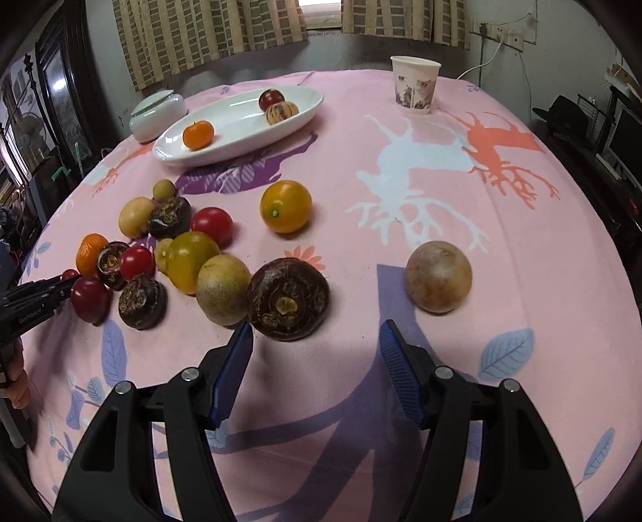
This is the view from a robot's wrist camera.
[request] Say the depth of the spot at <512, 179>. [inches] Number only.
[reply] 7.1
[request] Tell me which of the spot at <265, 145> and the spot at <430, 237> is more distant from the lens.
[reply] spot at <265, 145>
[request] what is distance of the spot at <212, 267> to the camera
[inches] Number only.
[reply] 4.8
[request] I want to know how far the spot at <415, 320> is from the camera. [inches] Number only.
[reply] 5.1
